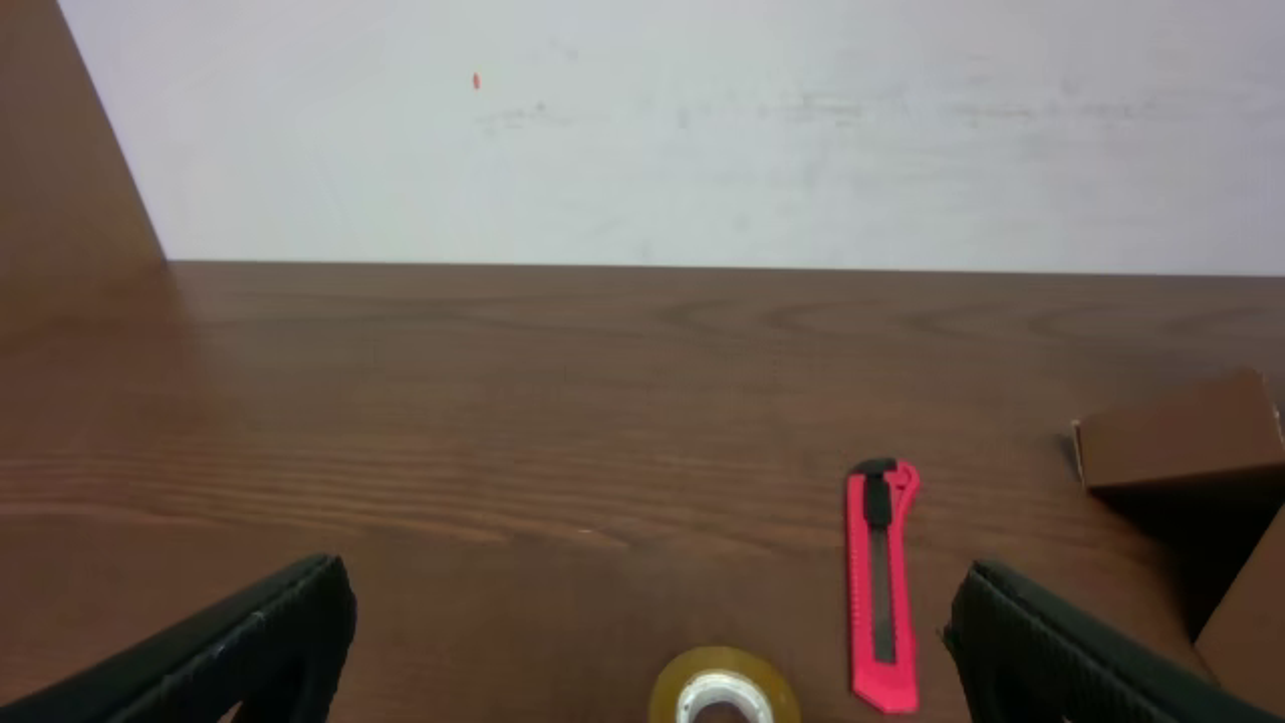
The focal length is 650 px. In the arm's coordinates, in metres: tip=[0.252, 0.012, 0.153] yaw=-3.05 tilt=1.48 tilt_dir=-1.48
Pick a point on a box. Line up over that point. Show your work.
Box: pixel (1179, 454)
Spot straight below the gripper: below the image
Offset right in the image: about 0.230 m
Offset up in the image: about 0.156 m
Image right, in the arm's axes = (cos(yaw), sin(yaw)) = (cos(-3.05), sin(-3.05)) = (-0.996, -0.091)
Image up, in the arm's axes = (-sin(yaw), cos(yaw)) = (0.091, -0.996)
Move = offset right * image right + offset up * image up = 0.230 * (-0.996, -0.091) + 0.156 * (0.091, -0.996) = (-0.215, -0.176) m
Target = tip + move = (0.252, 0.012) + (-0.215, -0.176) = (0.037, -0.164) m
Distance to move = sqrt((-0.215)^2 + (-0.176)^2) = 0.278 m
Already lined up (within 0.02 m)? 0.278 >= 0.02, so no
